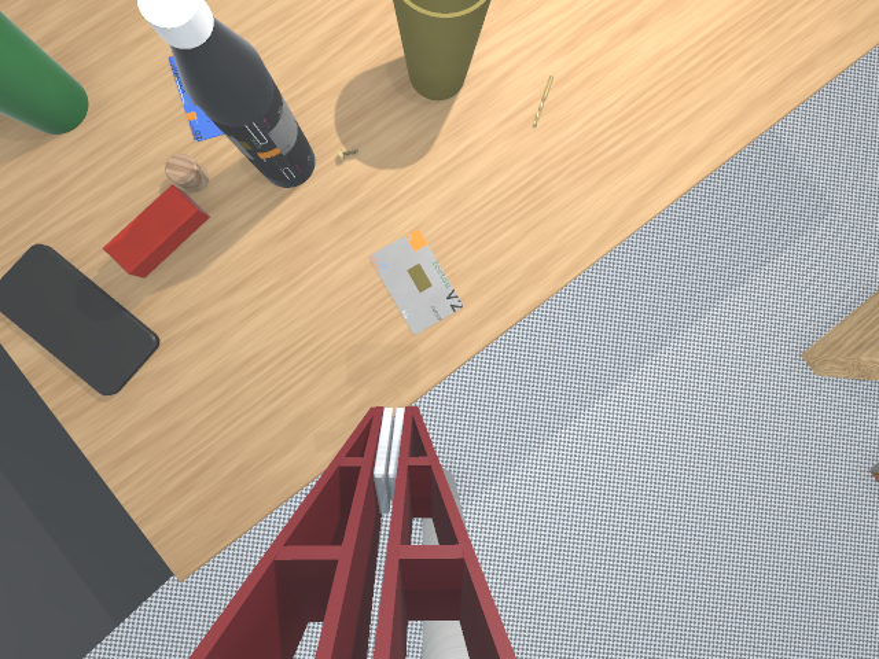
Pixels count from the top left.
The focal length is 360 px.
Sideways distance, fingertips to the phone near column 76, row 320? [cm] 31 cm left
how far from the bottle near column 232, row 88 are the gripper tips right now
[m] 0.24 m
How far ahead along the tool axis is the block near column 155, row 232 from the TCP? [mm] 250 mm
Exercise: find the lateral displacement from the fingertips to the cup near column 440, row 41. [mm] 12 mm right
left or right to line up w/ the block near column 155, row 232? left
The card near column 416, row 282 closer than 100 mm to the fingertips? no
